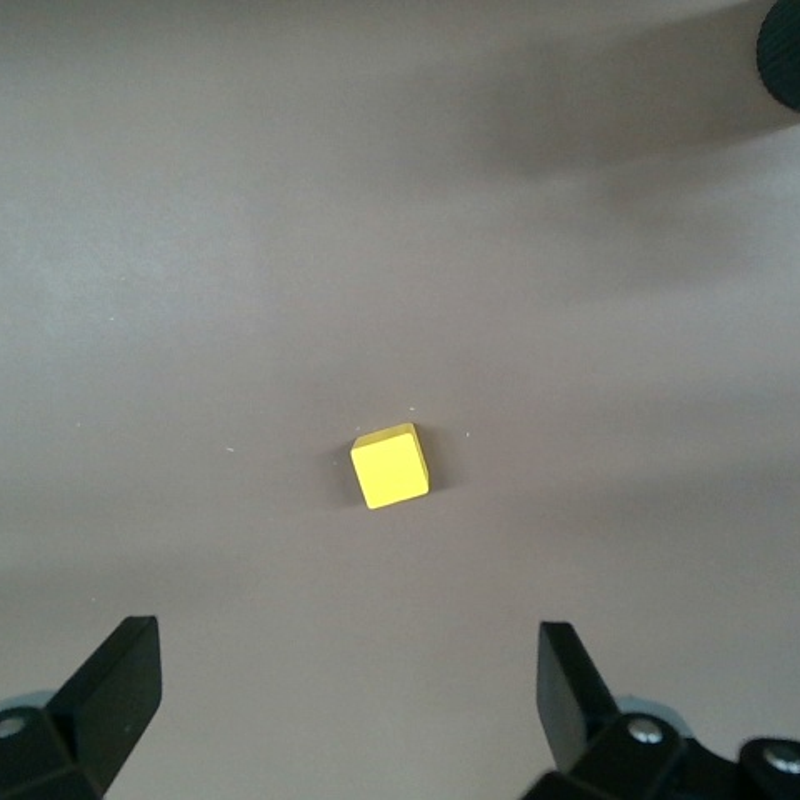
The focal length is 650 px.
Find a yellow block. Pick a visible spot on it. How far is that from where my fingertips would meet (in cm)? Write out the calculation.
Where the fingertips would meet: pixel (355, 637), depth ≈ 16.4 cm
Yellow block: pixel (387, 457), depth ≈ 48.8 cm
Forward = object depth − fingertip depth = 48.8 − 16.4 = 32.4 cm
Right of the fingertips ≈ 0.3 cm
Down from the fingertips ≈ -1.8 cm
Total distance = √(forward² + right² + down²) = √(32.4² + 0.3² + (-1.8)²) = 32.5 cm
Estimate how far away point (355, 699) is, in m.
0.575
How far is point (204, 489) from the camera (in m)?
0.550
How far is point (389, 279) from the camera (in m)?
0.518
